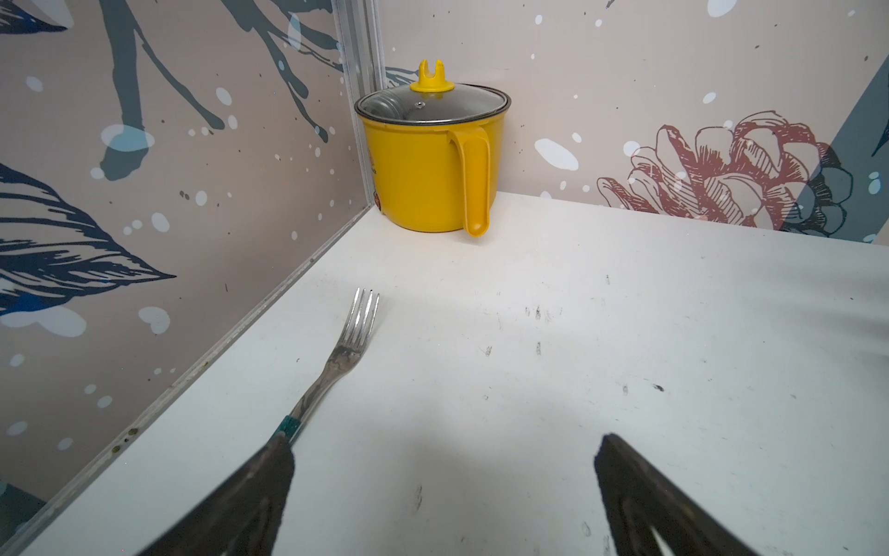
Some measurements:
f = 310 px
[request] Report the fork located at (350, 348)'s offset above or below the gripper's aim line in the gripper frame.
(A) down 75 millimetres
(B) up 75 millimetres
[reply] A
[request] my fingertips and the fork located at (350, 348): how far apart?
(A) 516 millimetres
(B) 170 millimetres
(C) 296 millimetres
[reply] B
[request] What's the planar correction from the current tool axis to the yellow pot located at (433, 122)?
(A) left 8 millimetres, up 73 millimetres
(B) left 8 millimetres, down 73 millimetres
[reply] A
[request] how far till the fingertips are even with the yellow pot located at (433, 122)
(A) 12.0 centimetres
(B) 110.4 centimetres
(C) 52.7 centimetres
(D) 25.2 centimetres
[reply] D
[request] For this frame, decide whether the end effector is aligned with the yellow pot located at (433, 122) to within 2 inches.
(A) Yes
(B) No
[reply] B
